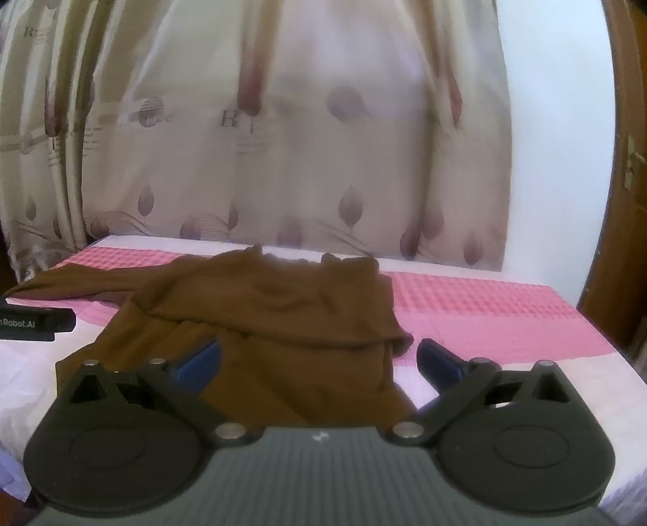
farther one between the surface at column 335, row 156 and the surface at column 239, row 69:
the surface at column 335, row 156
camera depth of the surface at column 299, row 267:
54.8 centimetres
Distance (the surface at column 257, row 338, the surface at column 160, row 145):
54.4 centimetres
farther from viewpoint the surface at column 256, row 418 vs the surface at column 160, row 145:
the surface at column 160, row 145
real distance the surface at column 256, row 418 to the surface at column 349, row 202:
51.2 centimetres
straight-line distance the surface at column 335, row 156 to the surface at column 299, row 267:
25.2 centimetres
